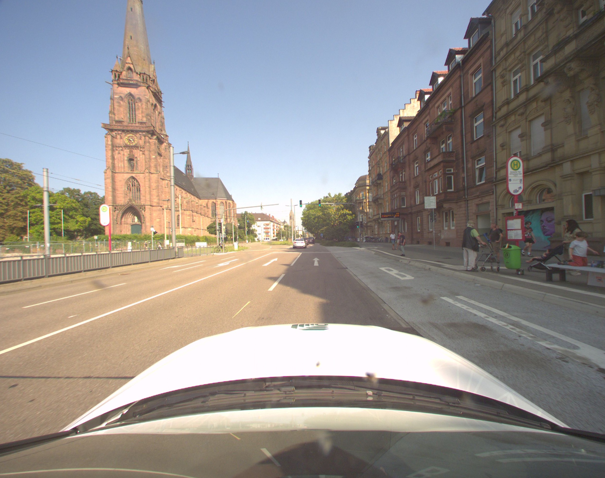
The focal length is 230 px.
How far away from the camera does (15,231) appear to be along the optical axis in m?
44.7

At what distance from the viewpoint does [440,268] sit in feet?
28.0

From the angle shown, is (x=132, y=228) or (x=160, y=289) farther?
(x=132, y=228)

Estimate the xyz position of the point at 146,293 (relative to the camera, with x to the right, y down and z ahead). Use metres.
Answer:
(-4.68, 1.61, 6.64)

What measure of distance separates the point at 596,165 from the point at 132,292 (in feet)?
63.7

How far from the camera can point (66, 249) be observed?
42.6m

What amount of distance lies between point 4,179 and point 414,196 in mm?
73152

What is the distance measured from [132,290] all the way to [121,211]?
227ft

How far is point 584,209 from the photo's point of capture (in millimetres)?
11188

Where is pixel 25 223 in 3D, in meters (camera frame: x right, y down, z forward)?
(-55.00, -2.70, 44.23)

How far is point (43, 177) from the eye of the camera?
1816 centimetres

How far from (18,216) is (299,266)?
6270 centimetres

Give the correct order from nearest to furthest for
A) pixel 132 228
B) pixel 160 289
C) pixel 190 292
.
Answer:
pixel 190 292
pixel 160 289
pixel 132 228

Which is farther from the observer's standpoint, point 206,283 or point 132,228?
point 132,228

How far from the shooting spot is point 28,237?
43857 mm

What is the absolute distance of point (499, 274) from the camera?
6834 mm

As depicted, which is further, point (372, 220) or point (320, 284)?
point (372, 220)

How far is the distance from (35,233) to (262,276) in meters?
61.5

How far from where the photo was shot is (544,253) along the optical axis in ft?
24.0

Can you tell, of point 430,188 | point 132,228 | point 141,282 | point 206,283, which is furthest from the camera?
point 132,228

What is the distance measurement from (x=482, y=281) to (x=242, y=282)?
736cm

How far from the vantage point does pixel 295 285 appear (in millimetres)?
7377

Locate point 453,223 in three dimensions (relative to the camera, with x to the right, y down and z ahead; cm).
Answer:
(1412, -134, 2175)
